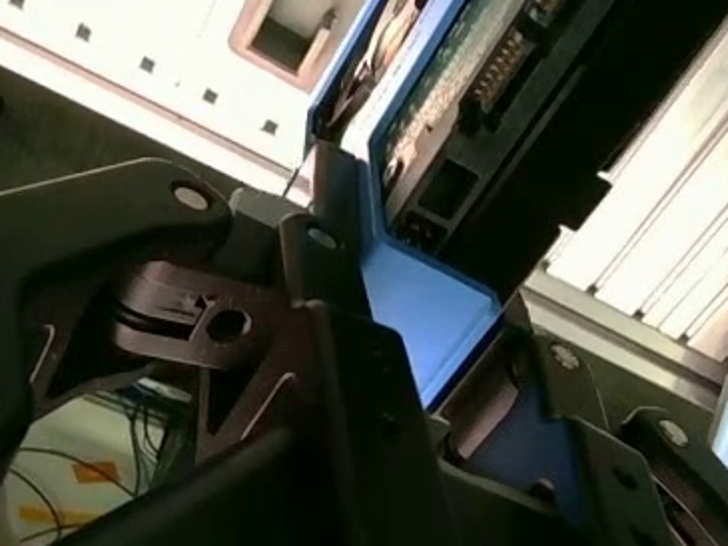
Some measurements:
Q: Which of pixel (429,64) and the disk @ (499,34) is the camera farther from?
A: pixel (429,64)
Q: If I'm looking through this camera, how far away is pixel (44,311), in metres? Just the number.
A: 0.087
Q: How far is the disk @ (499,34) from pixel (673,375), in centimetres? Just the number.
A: 49.5
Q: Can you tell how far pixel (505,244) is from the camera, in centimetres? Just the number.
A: 13.5
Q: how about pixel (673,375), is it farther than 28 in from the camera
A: no
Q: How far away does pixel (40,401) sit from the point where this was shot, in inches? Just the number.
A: 3.6
